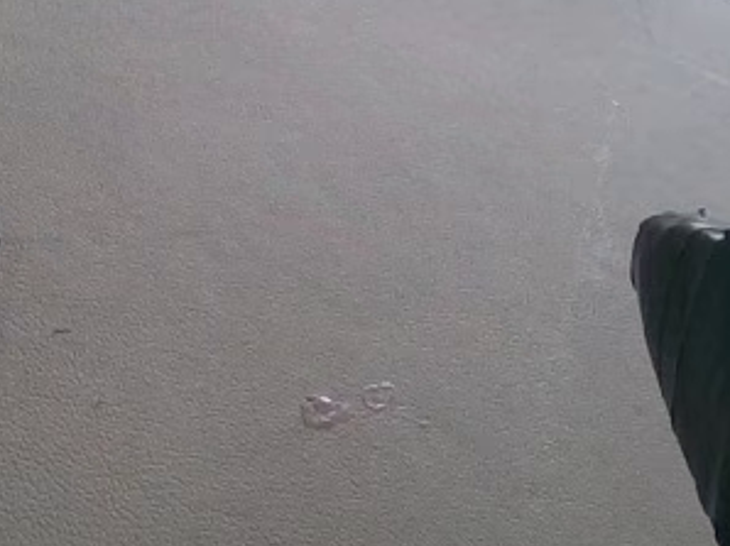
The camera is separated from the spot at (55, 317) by 0.124 m.
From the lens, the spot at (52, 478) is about 0.110 m away.
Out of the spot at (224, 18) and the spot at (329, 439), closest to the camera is the spot at (329, 439).
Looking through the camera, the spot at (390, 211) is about 0.165 m away.
